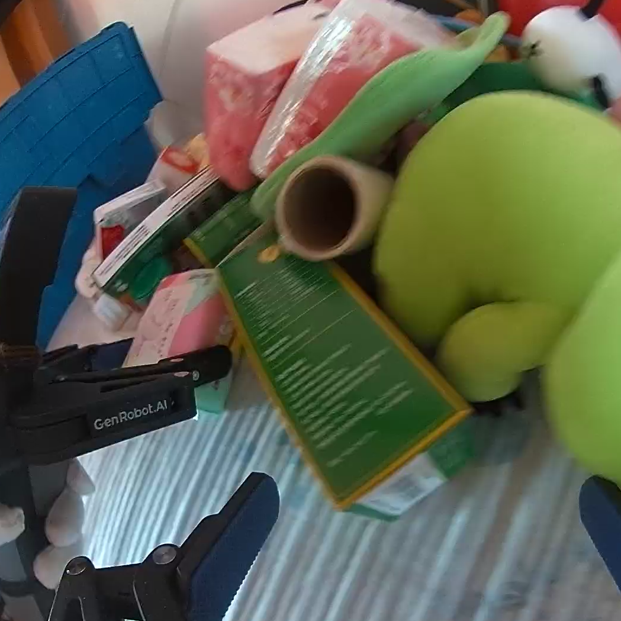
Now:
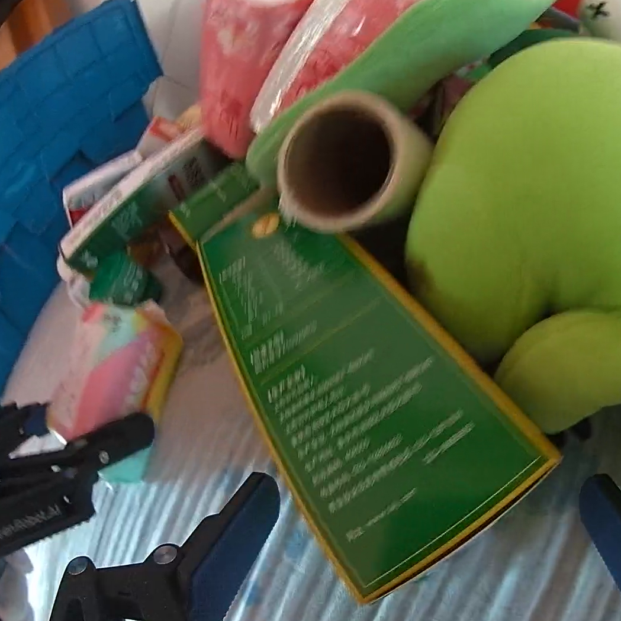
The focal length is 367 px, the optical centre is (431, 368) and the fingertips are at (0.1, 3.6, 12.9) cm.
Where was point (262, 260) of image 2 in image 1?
[268, 281]
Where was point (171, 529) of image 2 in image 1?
[194, 502]
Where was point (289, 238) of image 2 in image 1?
[288, 265]
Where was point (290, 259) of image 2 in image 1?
[290, 280]
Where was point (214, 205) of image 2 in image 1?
[224, 231]
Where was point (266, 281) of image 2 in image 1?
[272, 296]
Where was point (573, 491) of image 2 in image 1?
[510, 449]
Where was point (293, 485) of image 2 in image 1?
[297, 432]
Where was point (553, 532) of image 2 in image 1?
[494, 480]
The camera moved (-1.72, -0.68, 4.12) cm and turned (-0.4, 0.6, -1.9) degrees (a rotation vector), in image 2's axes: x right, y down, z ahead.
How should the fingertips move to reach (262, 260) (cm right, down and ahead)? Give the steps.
Same point in image 1: (268, 281)
Lens distortion: significant, but it mostly cancels in the depth
Without the rotation = (268, 281) rotated by (0.4, -0.6, 1.9) degrees = (266, 272)
Disparity in y = 272 - 260 = 12 px
Pixels from centre = 272 - 368 = -96 px
Depth = (focal length × move down - pixels from centre × move ahead) / disparity = (367 × (-0.68) - (-96) × 4.12) / 12 = (-249.56 - (-395.52)) / 12 = 145.96 / 12 = 12.2 cm
Right of the camera ≈ -6.3 cm
Down from the camera ≈ -4.0 cm
Offset = (right, down, depth) - fingertips = (-6.3, -4.0, 12.2) - (0.1, 3.6, 12.9) = (-6.4, -7.6, -0.7) cm
Between the fingers? no
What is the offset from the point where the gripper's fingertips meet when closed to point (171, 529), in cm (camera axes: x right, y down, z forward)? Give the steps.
Same point in image 1: (194, 502)
Lens distortion: too large to triangulate
Depth by eye ≈ 12.2 cm
Right of the camera ≈ -11.7 cm
Down from the camera ≈ 7.2 cm
Offset = (right, down, depth) - fingertips = (-11.7, 7.2, 12.2) - (0.1, 3.6, 12.9) = (-11.8, 3.6, -0.7) cm
Between the fingers? no
